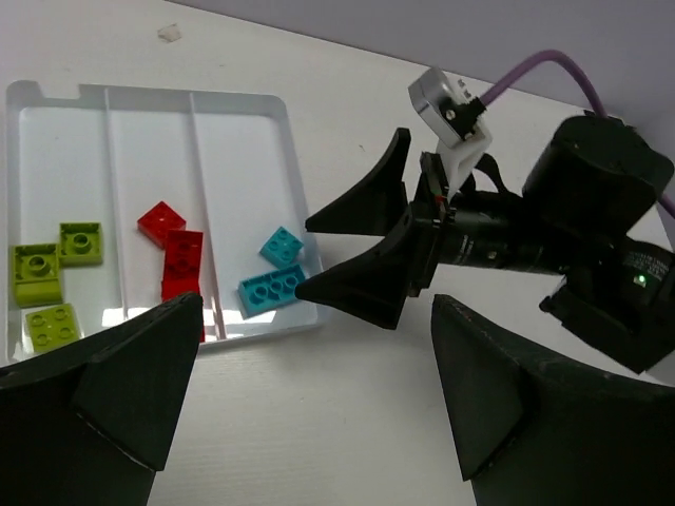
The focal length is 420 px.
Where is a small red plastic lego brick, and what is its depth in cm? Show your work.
Position in the image: (160, 220)
Opposite edges: (148, 237), (175, 210)
Apparent size = √((175 − 148)² + (237 − 210)²) = 38 px
Real size ≈ 3.6 cm
Distance from the camera = focal length × real size ÷ apparent size = 420 × 3.6 ÷ 38 = 39.8 cm
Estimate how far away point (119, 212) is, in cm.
39.7
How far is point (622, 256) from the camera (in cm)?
27.4
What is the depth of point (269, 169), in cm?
47.2
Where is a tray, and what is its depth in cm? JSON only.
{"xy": [99, 155], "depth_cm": 40.8}
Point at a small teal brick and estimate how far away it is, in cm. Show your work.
Position in the image: (266, 292)
Opposite edges: (268, 273), (279, 307)
Apparent size = √((279 − 268)² + (307 − 273)²) = 36 px
Real size ≈ 3.5 cm
Distance from the camera = focal length × real size ÷ apparent size = 420 × 3.5 ÷ 36 = 40.8 cm
